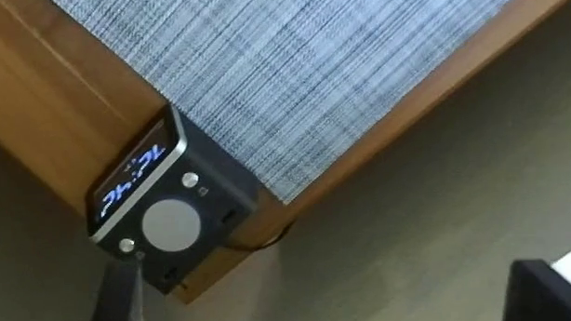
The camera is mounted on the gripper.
**Is the point at (467, 36) less than 20 cm away from where the picture was taken?
(A) Yes
(B) No**
B

**How far away does the point at (279, 42) sit from the point where this was shot?
(A) 47.8 cm
(B) 28.0 cm**
A

**closest to cam between the point at (127, 100) and the point at (486, 119)?
(A) the point at (127, 100)
(B) the point at (486, 119)**
A

